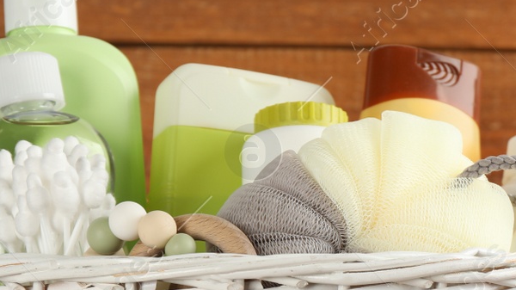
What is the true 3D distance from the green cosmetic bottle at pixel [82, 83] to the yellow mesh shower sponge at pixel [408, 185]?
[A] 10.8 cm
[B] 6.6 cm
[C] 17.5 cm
C

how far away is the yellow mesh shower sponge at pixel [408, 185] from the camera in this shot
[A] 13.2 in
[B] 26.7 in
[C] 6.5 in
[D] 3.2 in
B

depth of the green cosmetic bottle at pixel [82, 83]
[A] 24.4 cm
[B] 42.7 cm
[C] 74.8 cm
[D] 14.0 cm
C

